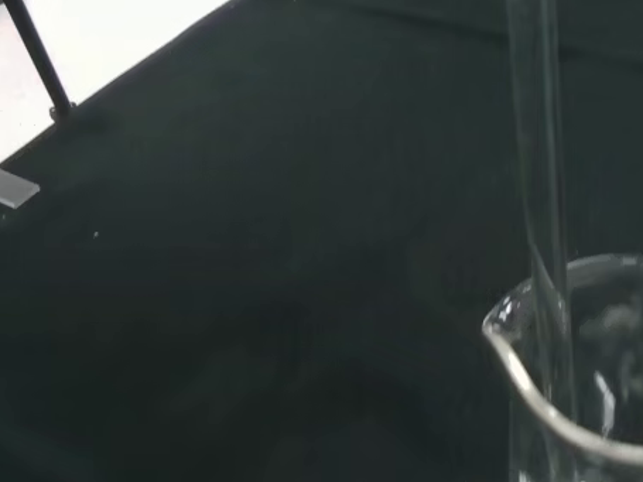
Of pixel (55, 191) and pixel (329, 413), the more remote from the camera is pixel (55, 191).
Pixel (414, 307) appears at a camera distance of 37 centimetres.
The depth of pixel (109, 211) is 45 centimetres.
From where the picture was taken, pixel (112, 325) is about 39 centimetres away.
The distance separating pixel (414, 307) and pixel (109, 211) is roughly 17 centimetres.
